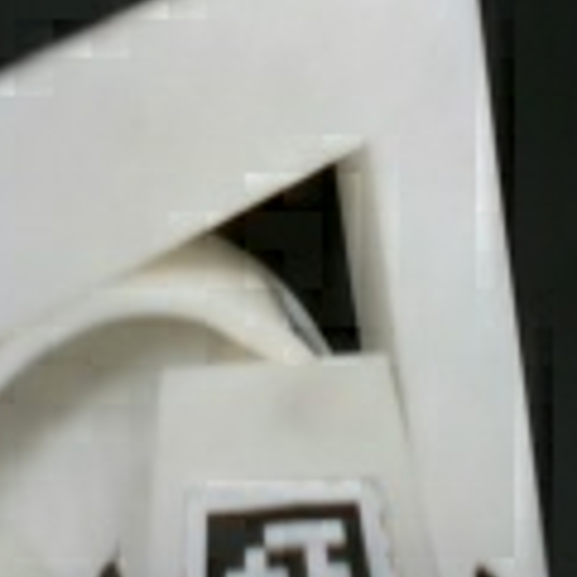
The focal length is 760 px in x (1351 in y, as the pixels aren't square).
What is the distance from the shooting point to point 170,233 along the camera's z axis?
0.117m

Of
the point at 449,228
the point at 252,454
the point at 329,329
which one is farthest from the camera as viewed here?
the point at 329,329

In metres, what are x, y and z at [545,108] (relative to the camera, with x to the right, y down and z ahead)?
(0.053, -0.021, 0.158)

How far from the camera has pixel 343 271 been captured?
6.05 inches

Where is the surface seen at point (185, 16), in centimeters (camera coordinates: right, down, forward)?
(-1.6, -2.3, 11.3)

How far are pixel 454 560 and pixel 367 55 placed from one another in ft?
0.170

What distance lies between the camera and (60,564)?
14.2cm

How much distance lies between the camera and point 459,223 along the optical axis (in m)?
0.126

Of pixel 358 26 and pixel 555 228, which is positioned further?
pixel 555 228

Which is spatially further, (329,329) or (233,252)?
(329,329)

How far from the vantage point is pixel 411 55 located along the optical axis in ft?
0.396

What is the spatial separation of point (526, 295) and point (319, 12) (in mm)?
69

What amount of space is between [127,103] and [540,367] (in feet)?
0.319

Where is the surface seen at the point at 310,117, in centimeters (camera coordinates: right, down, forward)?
(0.3, -1.5, 11.9)

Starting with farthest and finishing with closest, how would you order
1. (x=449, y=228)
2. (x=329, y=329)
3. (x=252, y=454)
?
(x=329, y=329) > (x=449, y=228) > (x=252, y=454)

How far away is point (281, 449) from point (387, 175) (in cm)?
3.6

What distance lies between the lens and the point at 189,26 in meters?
0.113

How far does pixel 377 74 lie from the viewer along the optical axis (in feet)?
0.394

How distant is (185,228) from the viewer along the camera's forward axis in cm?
11.7

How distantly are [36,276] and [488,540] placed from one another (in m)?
0.080

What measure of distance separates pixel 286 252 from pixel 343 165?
0.016m

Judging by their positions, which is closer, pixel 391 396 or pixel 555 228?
pixel 391 396

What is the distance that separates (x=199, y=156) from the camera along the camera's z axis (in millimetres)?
116
